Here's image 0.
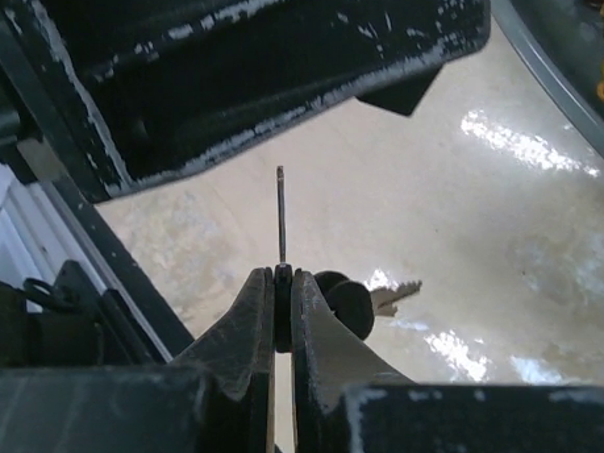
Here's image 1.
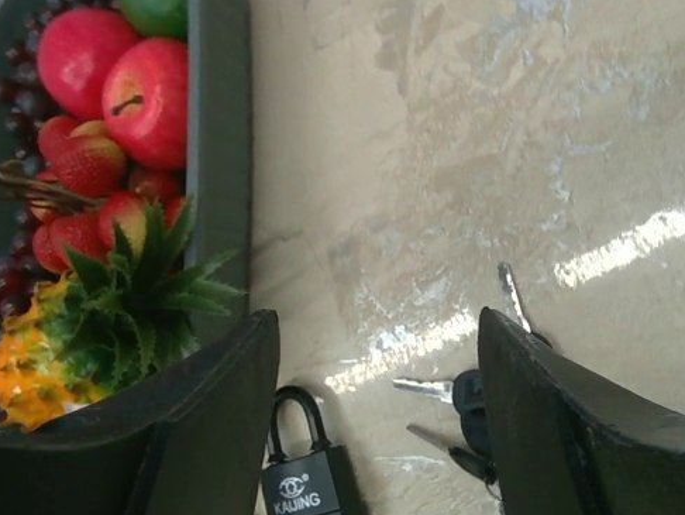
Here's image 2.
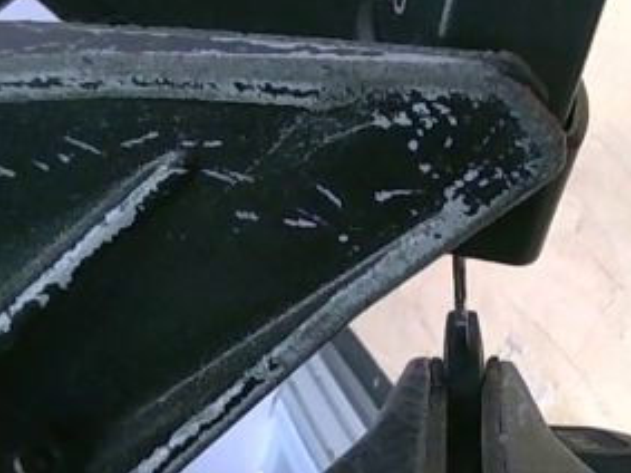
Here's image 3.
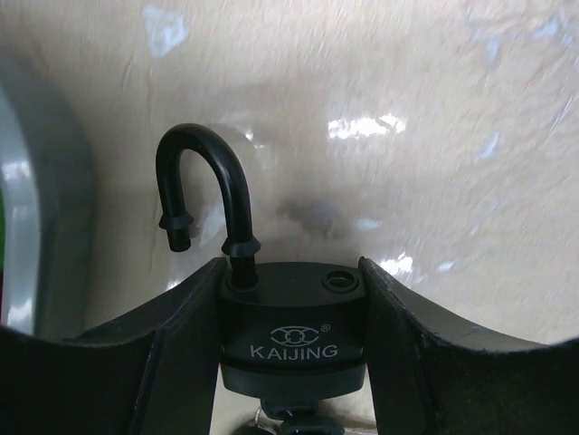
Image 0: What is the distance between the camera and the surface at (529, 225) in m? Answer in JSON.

{"result_m": 0.260}

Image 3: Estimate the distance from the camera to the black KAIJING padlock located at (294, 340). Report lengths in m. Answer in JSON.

{"result_m": 0.114}

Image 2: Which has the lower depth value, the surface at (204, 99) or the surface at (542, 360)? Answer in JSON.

{"result": "surface at (204, 99)"}

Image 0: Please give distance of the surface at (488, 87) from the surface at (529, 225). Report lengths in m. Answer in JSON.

{"result_m": 0.080}

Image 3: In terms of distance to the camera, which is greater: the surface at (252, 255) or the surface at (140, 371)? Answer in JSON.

{"result": "surface at (252, 255)"}

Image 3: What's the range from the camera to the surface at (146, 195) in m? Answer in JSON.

{"result_m": 0.144}

